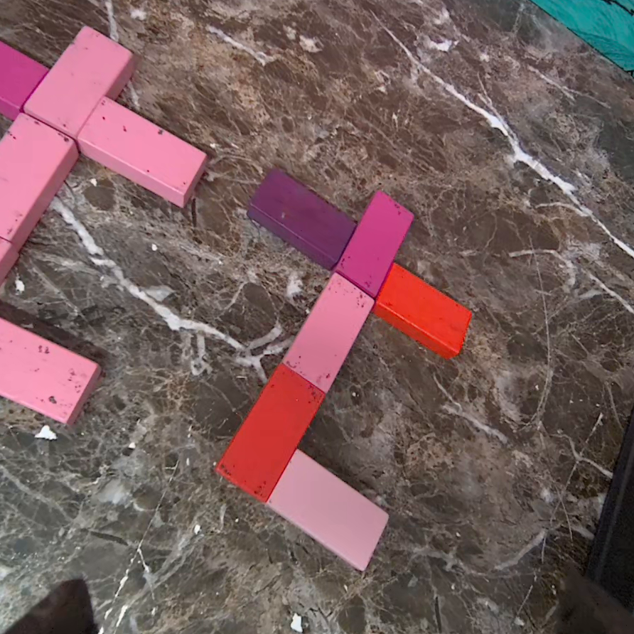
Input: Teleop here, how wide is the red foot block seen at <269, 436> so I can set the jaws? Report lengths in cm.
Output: 2.9 cm
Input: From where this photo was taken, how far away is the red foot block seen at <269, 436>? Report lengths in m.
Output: 0.246 m
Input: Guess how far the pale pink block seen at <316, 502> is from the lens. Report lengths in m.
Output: 0.245 m
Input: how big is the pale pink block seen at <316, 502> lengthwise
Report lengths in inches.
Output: 2.4 in
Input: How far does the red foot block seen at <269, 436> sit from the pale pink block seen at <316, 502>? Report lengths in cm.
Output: 3.9 cm
